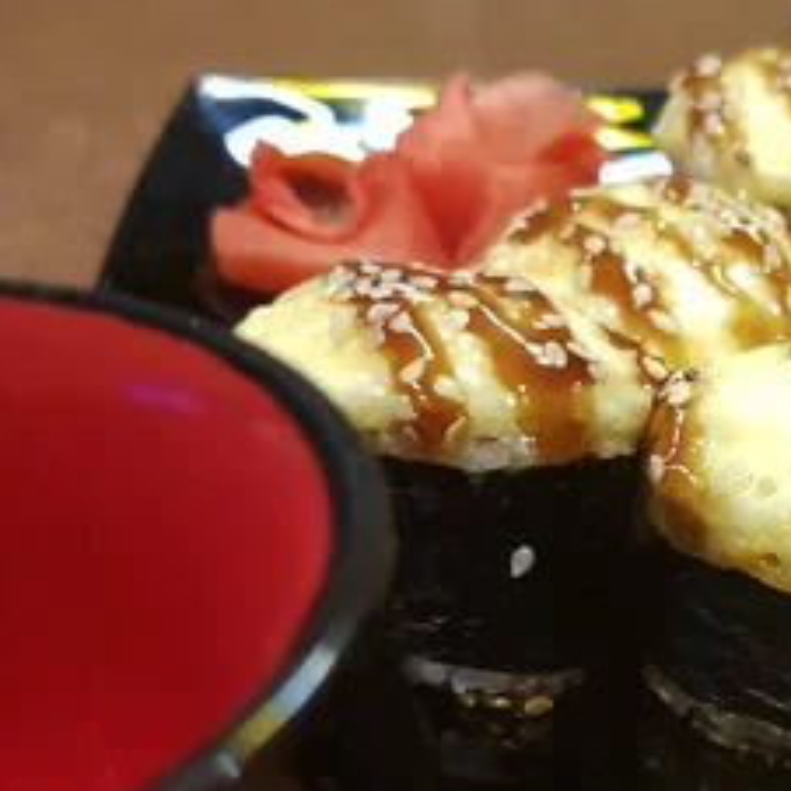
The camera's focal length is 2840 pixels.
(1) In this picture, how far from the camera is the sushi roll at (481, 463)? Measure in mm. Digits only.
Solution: 372
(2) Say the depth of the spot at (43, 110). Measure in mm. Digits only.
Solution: 529
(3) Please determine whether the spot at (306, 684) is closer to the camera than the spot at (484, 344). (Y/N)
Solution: Y
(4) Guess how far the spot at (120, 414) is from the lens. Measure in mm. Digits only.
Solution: 269
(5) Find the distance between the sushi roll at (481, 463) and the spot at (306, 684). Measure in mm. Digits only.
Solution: 140
